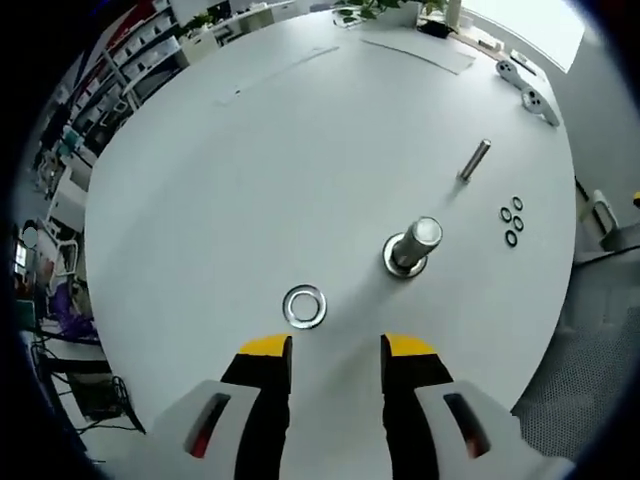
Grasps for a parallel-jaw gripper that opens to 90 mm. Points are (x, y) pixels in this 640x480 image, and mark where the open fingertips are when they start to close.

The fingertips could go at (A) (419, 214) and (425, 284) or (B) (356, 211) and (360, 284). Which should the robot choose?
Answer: A

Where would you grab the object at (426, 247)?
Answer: [[391, 227], [434, 268]]

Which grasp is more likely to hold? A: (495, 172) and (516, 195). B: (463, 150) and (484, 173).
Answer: B

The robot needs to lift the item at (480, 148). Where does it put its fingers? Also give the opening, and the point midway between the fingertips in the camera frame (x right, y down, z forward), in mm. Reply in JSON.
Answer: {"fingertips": [[459, 142], [488, 183]], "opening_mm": 53, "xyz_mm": [138, -80, 162]}

